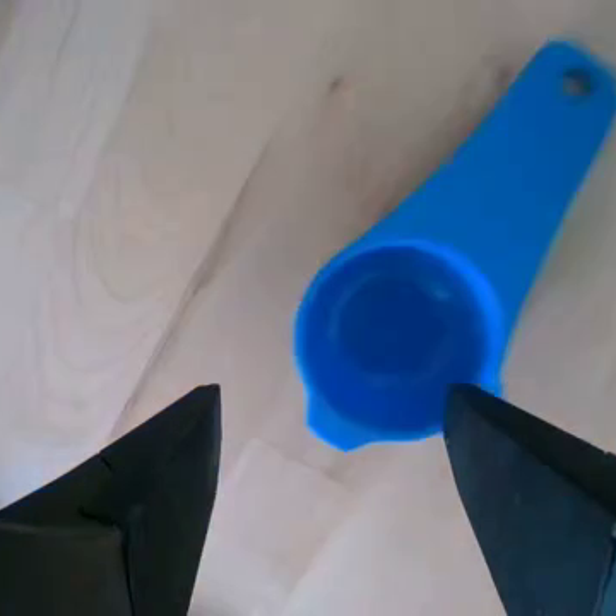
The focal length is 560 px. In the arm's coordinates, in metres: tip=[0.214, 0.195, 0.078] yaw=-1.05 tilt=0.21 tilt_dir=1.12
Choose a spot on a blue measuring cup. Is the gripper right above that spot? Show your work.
Blue measuring cup: pixel (428, 317)
Spot straight below the gripper: (351, 339)
Gap right in the image ≈ 0.024 m
Gap up in the image ≈ 0.007 m
Image right, in the arm's axes = (cos(yaw), sin(yaw)) = (cos(-1.05), sin(-1.05)) = (0.498, -0.867)
Image up, in the arm's axes = (-sin(yaw), cos(yaw)) = (0.867, 0.498)
Move = gap right · image right + gap up · image up = 0.024 · (0.498, -0.867) + 0.007 · (0.867, 0.498) = (0.018, -0.017) m
Goal = tip + move = (0.214, 0.195) + (0.018, -0.017) = (0.232, 0.178) m
Distance to move = √(0.018² + (-0.017)²) = 0.025 m
Lined up (within 0.02 m)? 0.025 ≥ 0.02, so no
